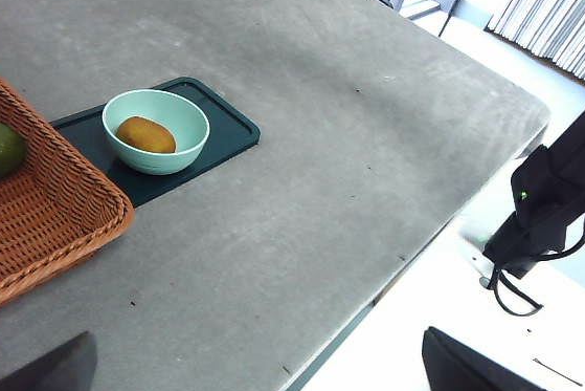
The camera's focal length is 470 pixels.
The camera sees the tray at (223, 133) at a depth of 25.7 inches.
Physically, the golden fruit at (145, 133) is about 2.6 inches in length.
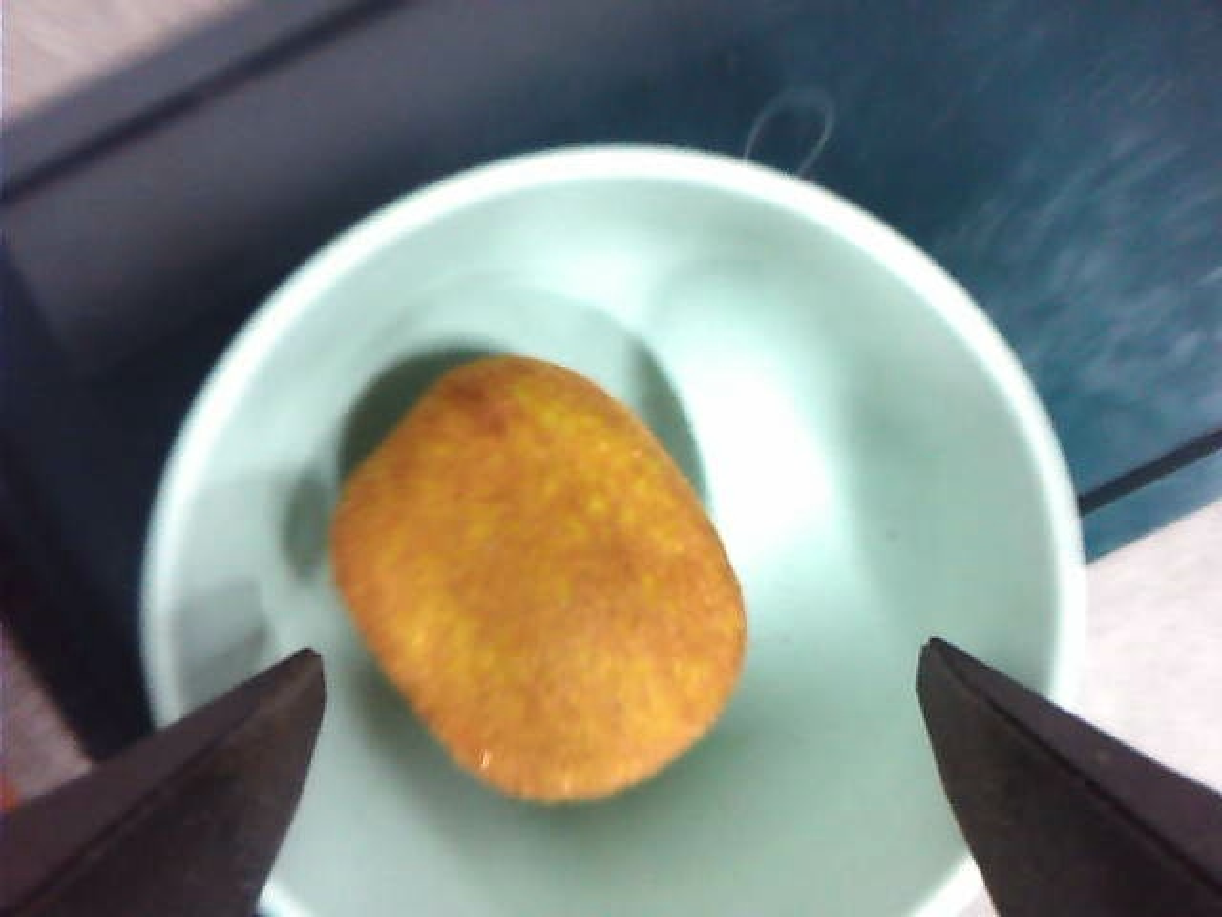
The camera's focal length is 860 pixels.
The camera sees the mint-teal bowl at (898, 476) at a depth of 6.3 inches.
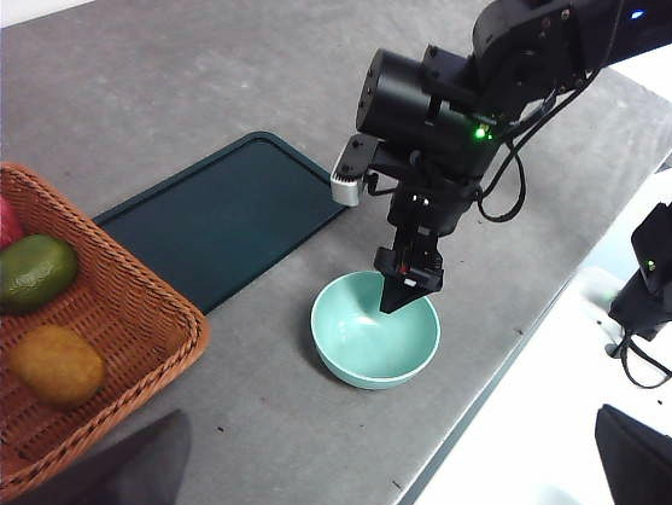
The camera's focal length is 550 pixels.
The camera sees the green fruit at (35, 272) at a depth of 18.3 inches.
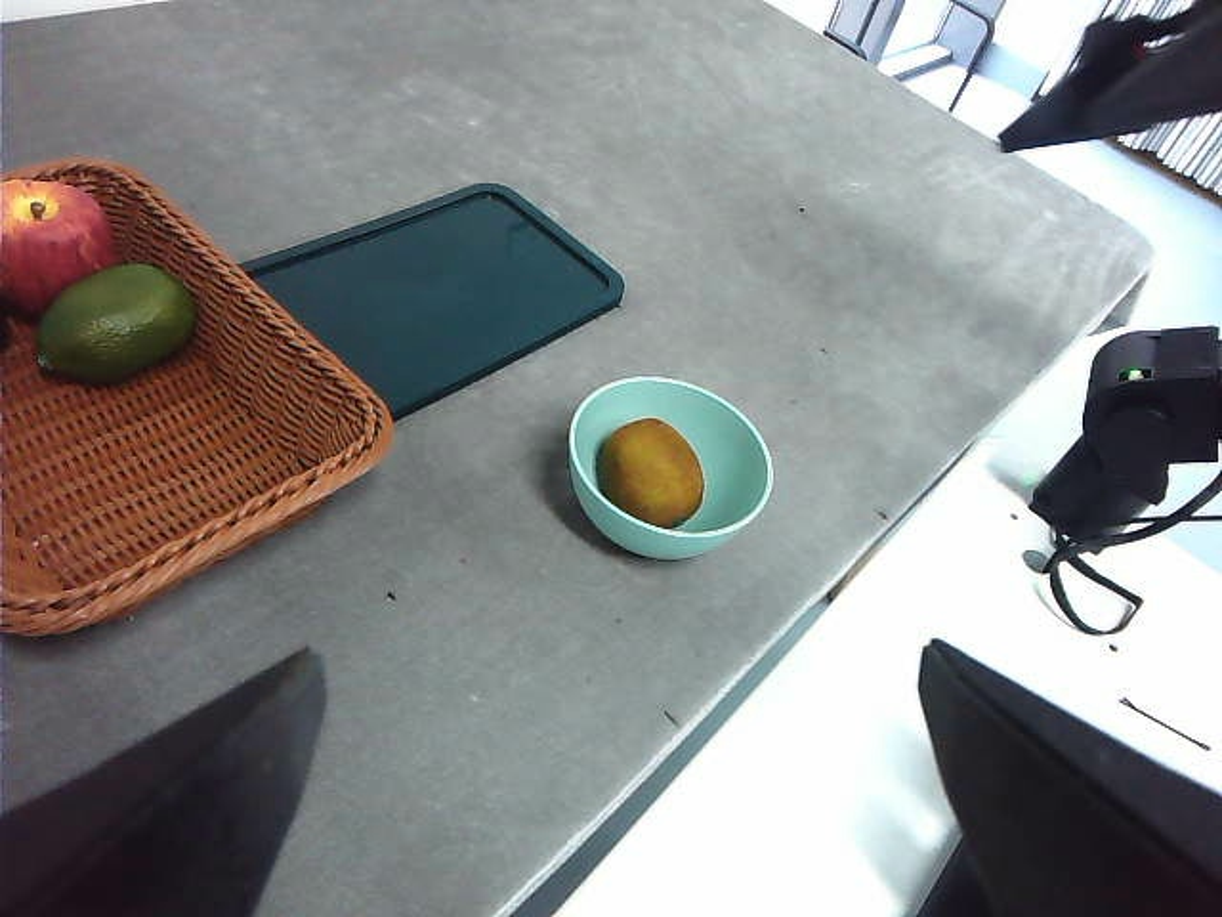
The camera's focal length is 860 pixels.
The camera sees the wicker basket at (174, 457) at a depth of 18.4 inches.
